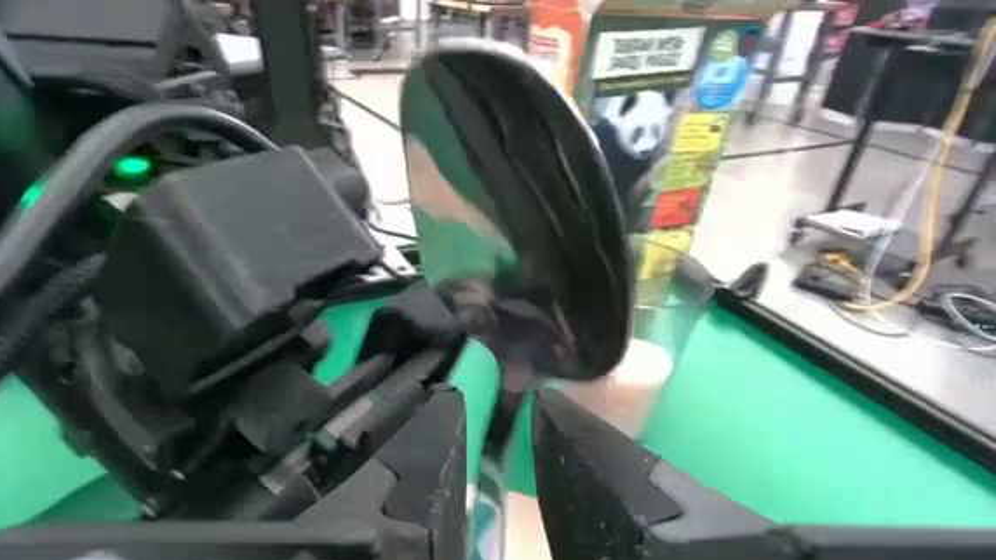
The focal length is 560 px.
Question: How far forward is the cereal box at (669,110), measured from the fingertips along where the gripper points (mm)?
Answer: 357 mm.

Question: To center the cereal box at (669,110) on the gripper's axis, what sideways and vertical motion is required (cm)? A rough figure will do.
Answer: Shift 16 cm right and 5 cm up.

